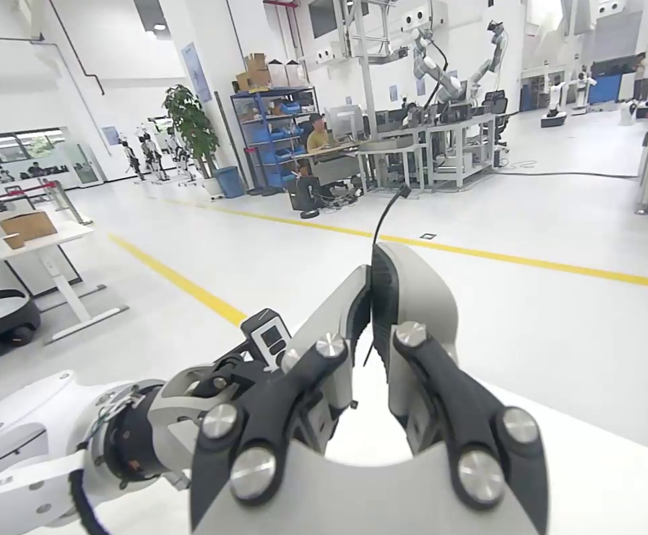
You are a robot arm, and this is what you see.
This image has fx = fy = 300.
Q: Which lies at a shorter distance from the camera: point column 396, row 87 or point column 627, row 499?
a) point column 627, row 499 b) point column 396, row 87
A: a
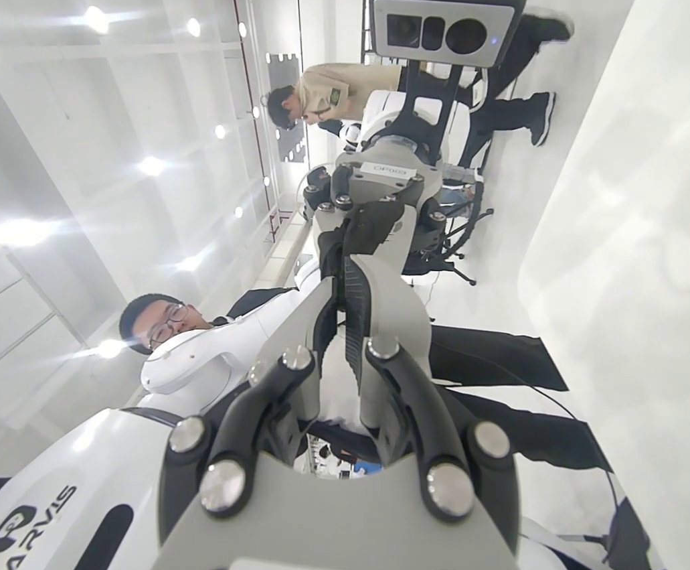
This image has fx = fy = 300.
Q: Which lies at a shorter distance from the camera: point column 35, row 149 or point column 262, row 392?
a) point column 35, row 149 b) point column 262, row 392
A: b
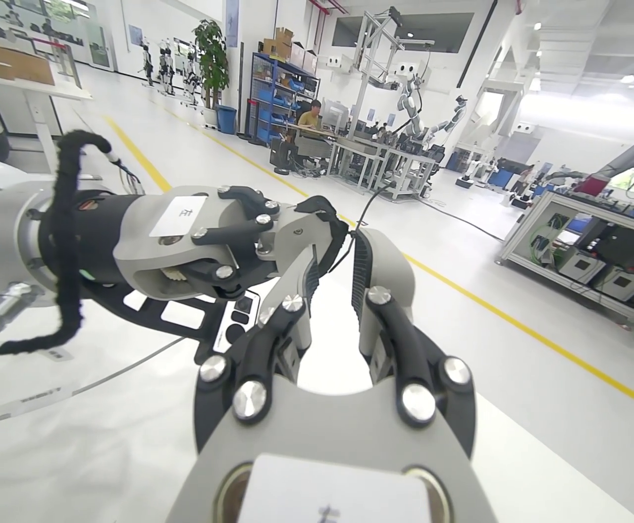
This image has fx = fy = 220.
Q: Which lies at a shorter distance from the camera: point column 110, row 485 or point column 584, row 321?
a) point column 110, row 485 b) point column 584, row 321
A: a
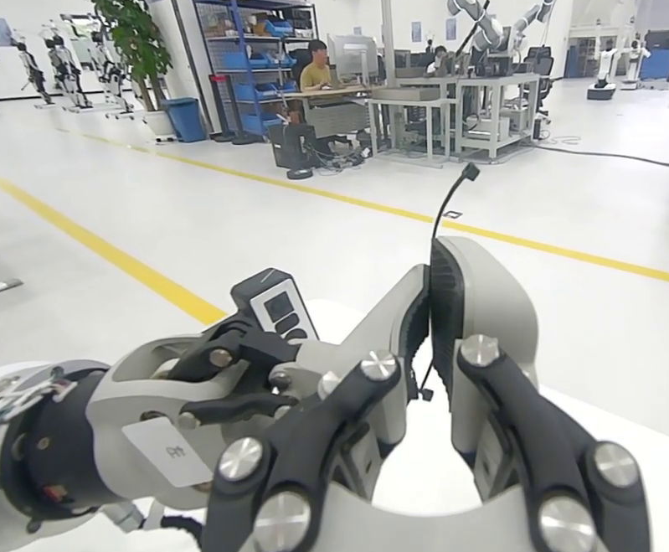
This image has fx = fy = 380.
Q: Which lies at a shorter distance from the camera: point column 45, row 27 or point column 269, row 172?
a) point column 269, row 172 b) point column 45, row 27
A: a
